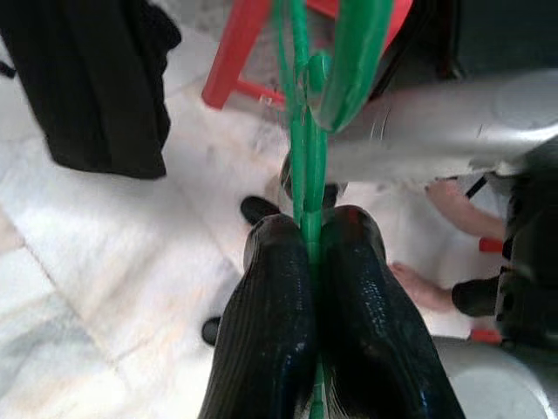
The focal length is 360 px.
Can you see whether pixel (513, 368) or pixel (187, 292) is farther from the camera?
Pixel (187, 292).

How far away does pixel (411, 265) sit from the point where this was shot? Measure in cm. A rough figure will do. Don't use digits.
Ninety-six centimetres.

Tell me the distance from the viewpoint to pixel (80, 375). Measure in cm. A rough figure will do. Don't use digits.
Sixty-eight centimetres.

